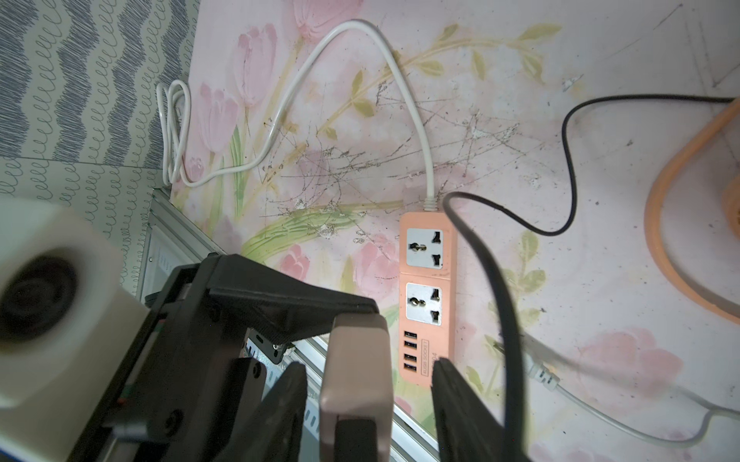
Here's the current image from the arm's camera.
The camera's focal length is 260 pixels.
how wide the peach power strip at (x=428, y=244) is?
5 centimeters
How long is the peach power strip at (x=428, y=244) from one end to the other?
16 centimeters
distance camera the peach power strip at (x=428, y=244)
24 centimeters
